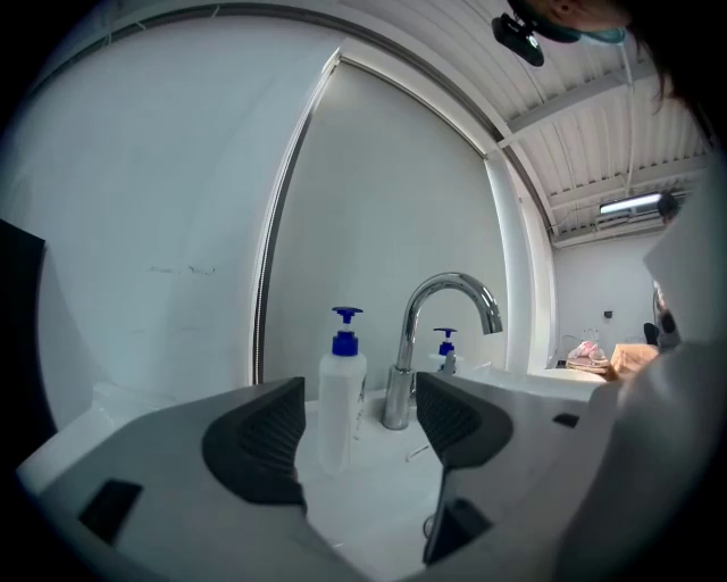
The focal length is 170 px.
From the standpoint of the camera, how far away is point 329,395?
15.2 centimetres

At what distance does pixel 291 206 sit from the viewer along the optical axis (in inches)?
15.97

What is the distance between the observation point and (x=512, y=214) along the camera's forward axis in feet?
3.738

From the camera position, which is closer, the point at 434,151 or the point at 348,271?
the point at 348,271

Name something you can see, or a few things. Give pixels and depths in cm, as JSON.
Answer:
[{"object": "bottle", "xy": [340, 384], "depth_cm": 15.3}]

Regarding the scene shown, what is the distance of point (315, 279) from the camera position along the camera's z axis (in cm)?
42.3

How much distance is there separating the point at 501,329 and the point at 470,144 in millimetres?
2034

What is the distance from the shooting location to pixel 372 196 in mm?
541

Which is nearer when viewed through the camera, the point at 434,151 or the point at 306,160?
the point at 306,160

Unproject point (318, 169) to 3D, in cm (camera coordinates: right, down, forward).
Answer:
(-14.0, -37.3, 45.3)

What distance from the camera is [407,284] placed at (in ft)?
1.897

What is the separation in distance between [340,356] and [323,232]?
0.363 metres

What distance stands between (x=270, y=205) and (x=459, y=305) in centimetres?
81.3

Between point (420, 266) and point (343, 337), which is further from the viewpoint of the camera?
point (420, 266)

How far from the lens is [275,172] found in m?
0.313

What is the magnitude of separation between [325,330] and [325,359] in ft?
0.838

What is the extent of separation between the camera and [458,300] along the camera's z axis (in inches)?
28.98

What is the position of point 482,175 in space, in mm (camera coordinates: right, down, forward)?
(1077, -1058, 1204)
